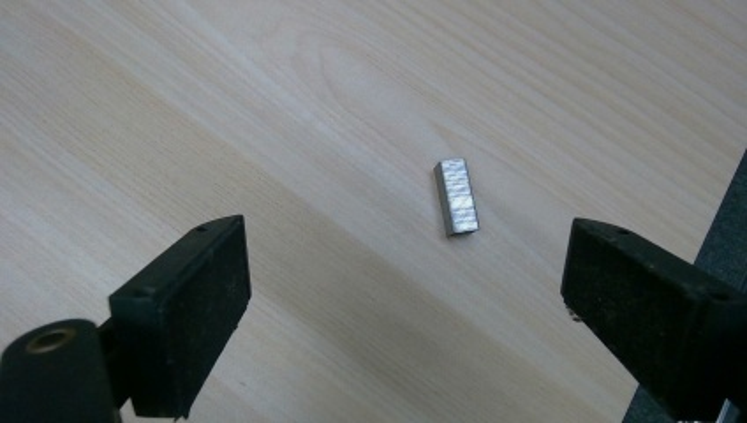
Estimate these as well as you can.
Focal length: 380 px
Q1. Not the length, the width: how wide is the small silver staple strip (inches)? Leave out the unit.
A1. 0.6

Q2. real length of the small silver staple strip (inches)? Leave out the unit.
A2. 1.4

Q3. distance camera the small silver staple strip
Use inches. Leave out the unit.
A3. 6.9

